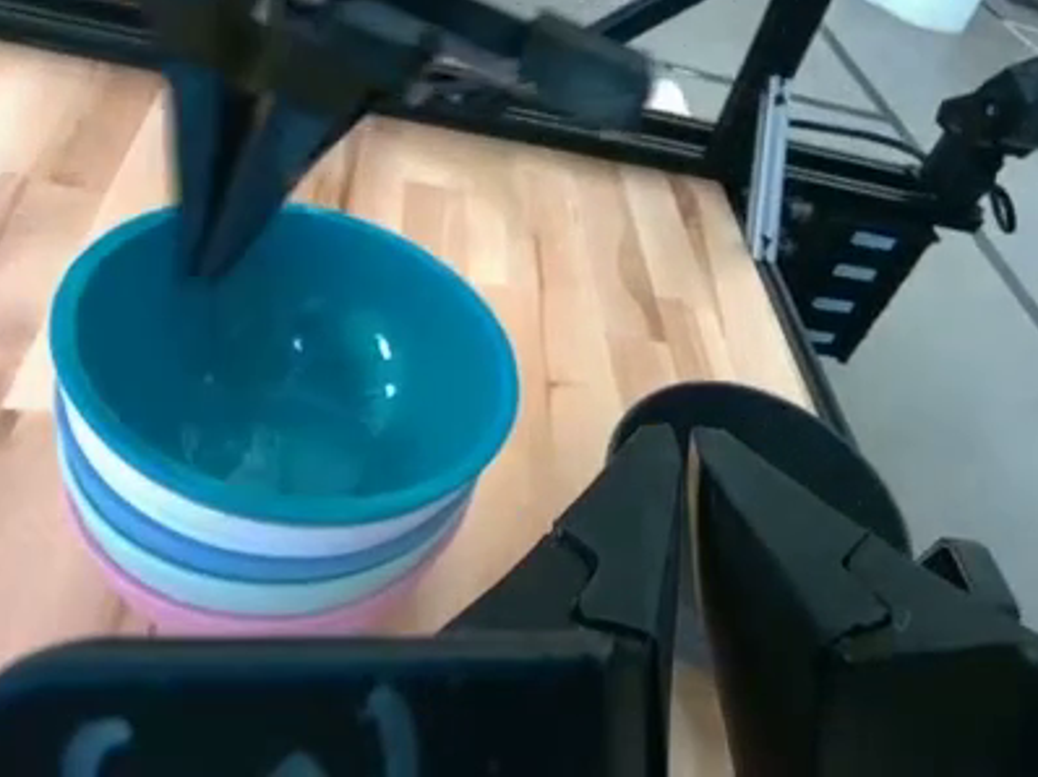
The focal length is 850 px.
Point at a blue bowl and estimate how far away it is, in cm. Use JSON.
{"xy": [296, 387], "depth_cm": 33.2}
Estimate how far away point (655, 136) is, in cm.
73.9
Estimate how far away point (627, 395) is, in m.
0.515
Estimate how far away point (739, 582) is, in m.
0.079
